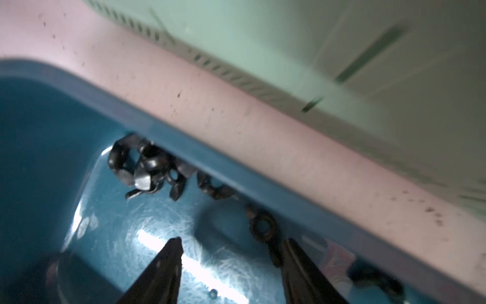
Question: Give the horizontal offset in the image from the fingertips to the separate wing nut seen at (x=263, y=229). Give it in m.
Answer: Right 0.017m

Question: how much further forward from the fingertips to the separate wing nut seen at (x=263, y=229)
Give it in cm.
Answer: 1.1cm

